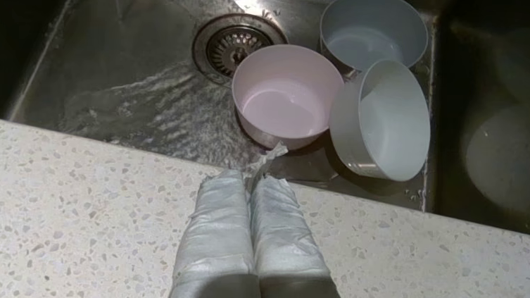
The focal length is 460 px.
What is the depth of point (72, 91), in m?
0.533
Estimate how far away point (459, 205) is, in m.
0.418
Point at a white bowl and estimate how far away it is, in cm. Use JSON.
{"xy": [288, 82], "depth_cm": 50.6}
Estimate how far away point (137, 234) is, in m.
0.208
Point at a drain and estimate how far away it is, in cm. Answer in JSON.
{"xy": [235, 34], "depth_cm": 55.6}
